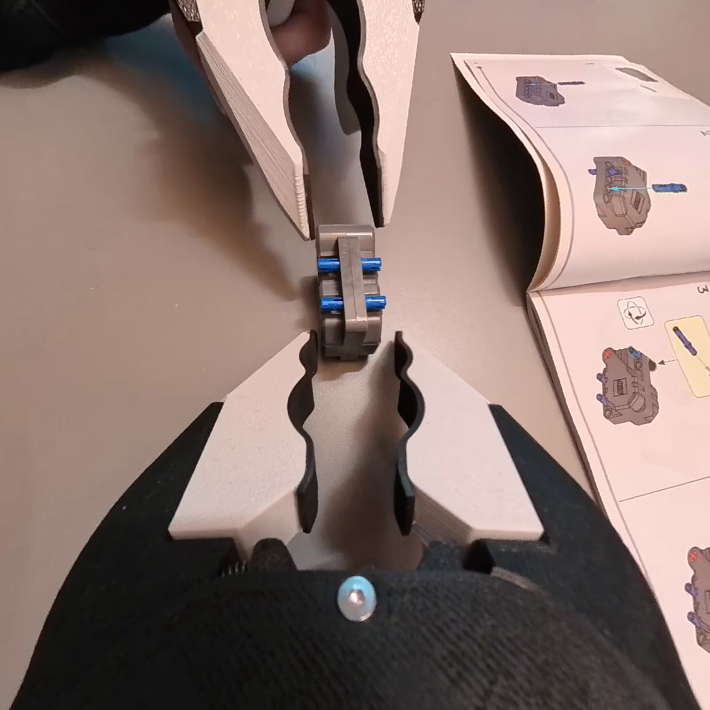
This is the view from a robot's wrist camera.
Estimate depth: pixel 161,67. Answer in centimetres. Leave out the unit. 19.9
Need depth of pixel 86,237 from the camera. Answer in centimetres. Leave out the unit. 16.2
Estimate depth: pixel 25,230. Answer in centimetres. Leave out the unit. 16.0
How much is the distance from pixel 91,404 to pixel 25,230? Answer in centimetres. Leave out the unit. 9.4
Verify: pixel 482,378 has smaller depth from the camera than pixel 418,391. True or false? False.
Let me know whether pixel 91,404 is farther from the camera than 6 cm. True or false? True.
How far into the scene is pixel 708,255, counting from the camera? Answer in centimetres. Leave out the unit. 16.1
